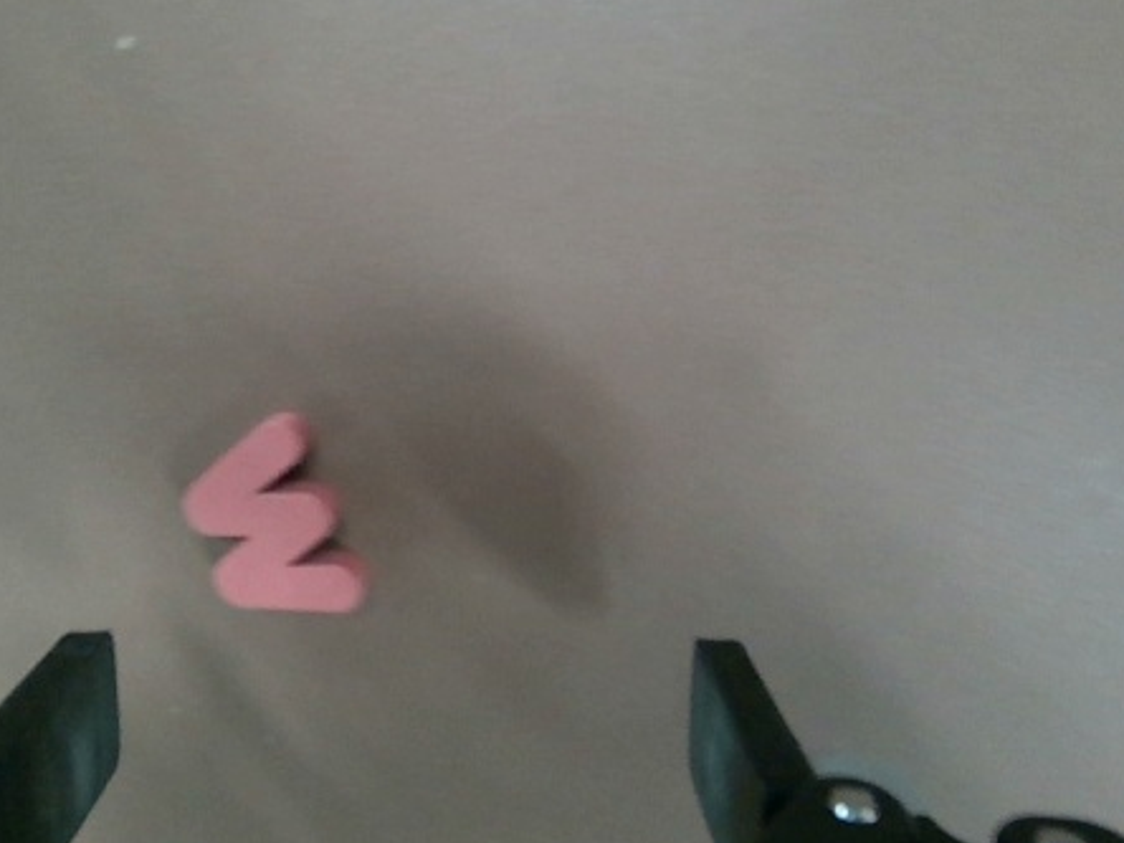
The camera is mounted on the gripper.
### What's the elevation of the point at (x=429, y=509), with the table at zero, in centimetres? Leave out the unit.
0.0

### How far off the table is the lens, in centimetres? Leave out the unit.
16.8

